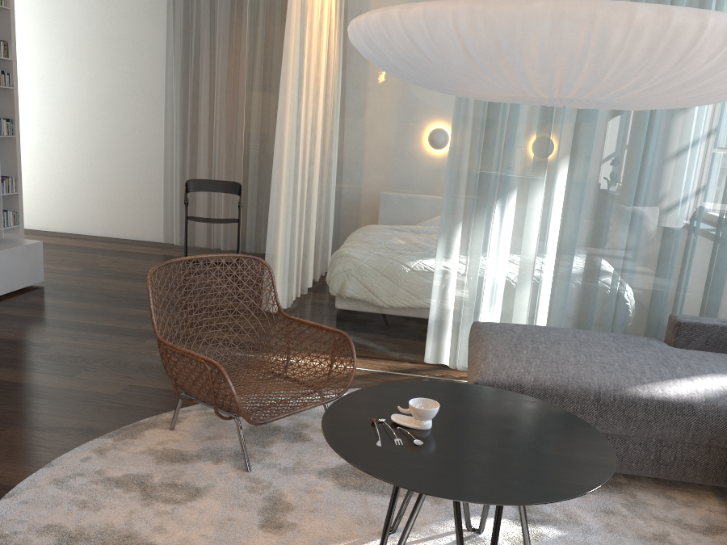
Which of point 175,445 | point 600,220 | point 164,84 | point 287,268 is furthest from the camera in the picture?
point 164,84

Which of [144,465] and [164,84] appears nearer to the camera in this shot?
[144,465]

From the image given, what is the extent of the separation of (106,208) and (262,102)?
4.35m

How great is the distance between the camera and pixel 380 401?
7.38 ft

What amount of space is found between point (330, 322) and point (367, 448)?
82.4 inches

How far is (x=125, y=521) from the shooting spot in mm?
2294

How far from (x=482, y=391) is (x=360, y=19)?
4.12ft

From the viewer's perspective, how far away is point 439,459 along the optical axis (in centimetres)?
187

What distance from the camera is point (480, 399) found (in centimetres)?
234

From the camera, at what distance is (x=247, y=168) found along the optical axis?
3.89m

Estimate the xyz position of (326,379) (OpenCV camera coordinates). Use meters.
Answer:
(-0.16, 0.47, 3.09)

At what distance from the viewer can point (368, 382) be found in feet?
12.5

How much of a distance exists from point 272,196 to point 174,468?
5.58ft

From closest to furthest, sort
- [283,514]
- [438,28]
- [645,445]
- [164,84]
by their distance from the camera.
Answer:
1. [438,28]
2. [283,514]
3. [645,445]
4. [164,84]

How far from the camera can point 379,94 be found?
3719mm

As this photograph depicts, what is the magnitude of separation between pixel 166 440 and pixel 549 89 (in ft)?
6.51

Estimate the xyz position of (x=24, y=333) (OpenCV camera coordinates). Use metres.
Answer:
(-1.99, 0.36, 4.19)

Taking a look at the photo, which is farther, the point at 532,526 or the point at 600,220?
the point at 600,220

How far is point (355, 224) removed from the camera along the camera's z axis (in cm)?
386

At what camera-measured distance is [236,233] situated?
7103 millimetres

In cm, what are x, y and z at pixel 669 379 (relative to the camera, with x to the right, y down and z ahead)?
(121, 43, 281)

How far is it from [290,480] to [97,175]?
18.9 ft

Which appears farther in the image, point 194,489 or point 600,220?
point 600,220
